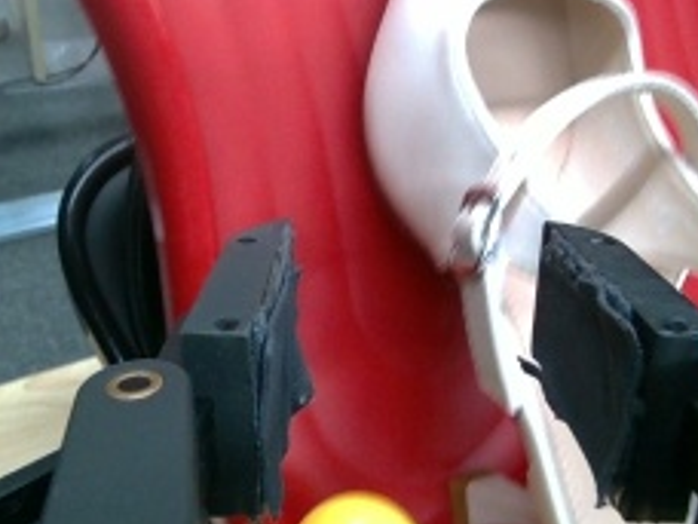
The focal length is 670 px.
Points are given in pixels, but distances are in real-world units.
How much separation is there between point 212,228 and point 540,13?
5.11 inches

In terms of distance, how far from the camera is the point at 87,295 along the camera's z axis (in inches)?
13.18

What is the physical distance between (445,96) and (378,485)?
0.111 meters

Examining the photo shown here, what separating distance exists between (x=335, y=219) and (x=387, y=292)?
0.027 m

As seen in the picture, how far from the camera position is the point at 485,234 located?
0.515ft

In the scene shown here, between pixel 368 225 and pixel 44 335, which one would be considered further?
pixel 44 335

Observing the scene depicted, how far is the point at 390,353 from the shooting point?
7.90 inches

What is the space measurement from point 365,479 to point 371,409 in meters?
0.020

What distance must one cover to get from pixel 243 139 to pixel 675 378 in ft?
0.431

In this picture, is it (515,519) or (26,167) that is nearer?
(515,519)

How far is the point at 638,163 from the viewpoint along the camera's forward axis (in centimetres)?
20.1

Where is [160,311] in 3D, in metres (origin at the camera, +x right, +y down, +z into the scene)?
(-0.096, 0.025, 0.339)

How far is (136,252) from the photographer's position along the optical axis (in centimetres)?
33.9

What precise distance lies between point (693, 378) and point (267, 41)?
5.75 inches

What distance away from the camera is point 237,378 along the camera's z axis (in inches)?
3.05

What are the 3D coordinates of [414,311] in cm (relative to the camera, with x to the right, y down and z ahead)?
(2.0, 1.5, 20.4)

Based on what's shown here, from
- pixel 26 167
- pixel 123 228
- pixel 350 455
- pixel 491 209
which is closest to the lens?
pixel 491 209

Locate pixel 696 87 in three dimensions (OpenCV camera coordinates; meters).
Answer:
(0.143, -0.072, 0.272)

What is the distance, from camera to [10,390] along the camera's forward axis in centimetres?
48.8

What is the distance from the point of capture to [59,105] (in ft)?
5.029

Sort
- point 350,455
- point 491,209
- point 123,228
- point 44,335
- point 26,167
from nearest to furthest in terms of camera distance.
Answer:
point 491,209 < point 350,455 < point 123,228 < point 44,335 < point 26,167

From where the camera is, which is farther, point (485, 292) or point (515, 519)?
point (515, 519)

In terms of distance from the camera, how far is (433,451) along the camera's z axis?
202mm
